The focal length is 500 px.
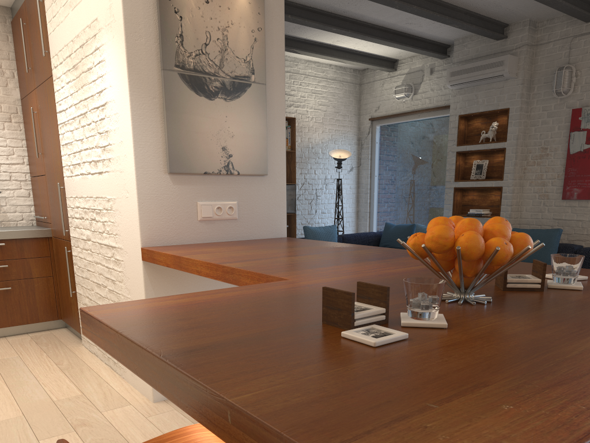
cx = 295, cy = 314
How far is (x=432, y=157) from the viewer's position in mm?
7044

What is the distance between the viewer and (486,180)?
6171 mm

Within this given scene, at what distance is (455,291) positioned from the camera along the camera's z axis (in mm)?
1344

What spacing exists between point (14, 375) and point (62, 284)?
114 centimetres

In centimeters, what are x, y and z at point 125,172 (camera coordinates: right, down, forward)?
(-94, -79, 278)

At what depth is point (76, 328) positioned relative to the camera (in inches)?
165

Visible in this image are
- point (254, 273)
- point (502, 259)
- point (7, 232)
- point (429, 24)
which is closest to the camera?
point (502, 259)

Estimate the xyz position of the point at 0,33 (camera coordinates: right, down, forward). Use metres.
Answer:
(-2.59, -2.48, 4.42)

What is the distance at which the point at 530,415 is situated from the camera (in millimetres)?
653

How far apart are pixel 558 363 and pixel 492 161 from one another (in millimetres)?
6098

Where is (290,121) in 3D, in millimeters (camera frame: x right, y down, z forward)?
(-58, -2596, 6756)

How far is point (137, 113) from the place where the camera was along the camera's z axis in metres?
2.62

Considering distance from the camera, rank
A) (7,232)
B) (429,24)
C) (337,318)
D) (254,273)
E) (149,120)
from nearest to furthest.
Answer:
(337,318)
(254,273)
(149,120)
(7,232)
(429,24)

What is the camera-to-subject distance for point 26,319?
4.42 metres

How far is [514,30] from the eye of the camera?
563cm

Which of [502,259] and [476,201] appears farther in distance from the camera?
[476,201]

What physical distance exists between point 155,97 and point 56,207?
1924 mm

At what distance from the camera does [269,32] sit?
9.82ft

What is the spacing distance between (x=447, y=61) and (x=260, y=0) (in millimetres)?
4506

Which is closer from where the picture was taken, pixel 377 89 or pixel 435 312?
pixel 435 312

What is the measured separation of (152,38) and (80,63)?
30.8 inches

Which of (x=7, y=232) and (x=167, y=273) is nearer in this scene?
(x=167, y=273)

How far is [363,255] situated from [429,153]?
540 centimetres
